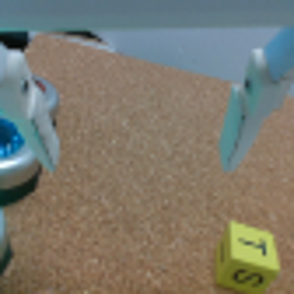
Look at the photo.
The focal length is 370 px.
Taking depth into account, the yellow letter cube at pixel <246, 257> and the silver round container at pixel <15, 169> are 177 millimeters apart.
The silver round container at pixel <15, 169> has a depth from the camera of 267 millimeters.
